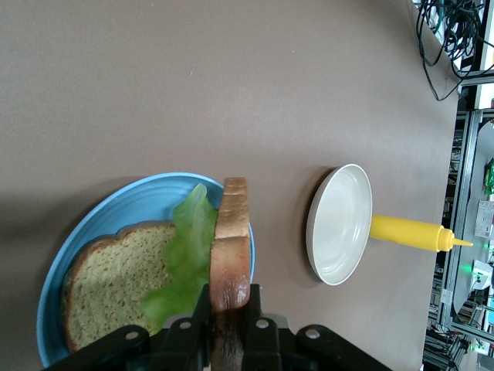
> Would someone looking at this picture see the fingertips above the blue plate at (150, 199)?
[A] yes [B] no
B
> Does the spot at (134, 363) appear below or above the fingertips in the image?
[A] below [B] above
A
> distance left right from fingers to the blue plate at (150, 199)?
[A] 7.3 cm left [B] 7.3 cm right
A
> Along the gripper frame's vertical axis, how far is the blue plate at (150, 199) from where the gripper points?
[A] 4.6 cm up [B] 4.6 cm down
A
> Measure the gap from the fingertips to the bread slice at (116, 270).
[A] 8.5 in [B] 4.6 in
B
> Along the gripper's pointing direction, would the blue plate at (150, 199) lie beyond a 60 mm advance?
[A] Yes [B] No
A
